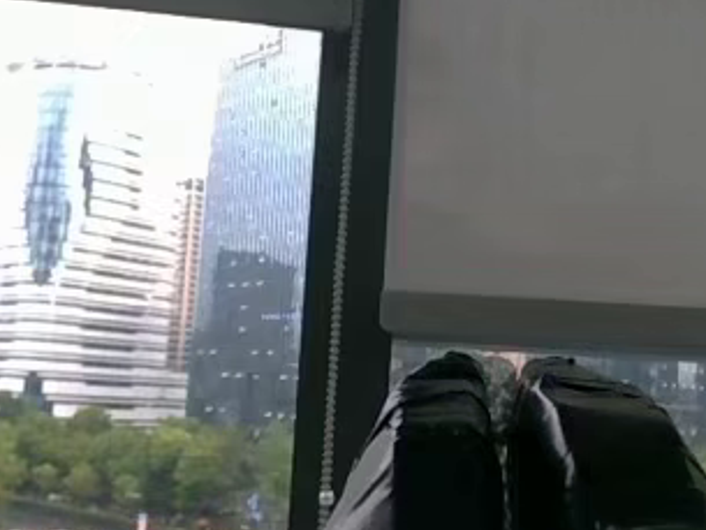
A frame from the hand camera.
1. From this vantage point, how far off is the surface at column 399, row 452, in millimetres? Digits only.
69
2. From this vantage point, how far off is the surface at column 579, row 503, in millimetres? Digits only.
63
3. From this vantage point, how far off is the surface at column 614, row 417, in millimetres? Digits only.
72
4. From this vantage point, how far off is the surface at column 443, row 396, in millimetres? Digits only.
78
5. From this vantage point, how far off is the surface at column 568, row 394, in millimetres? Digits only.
76
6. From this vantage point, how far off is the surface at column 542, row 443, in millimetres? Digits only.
72
